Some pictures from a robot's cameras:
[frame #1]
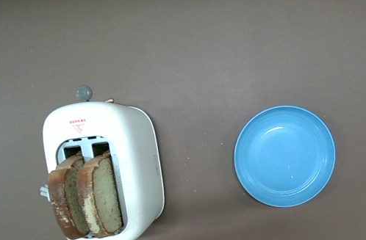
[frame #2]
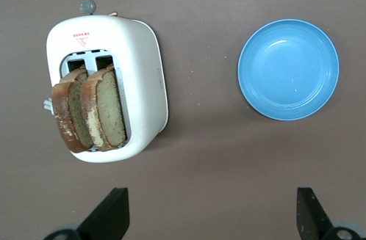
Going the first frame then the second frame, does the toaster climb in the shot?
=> yes
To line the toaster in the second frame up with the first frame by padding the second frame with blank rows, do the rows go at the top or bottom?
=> top
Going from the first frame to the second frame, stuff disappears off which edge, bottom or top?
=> top
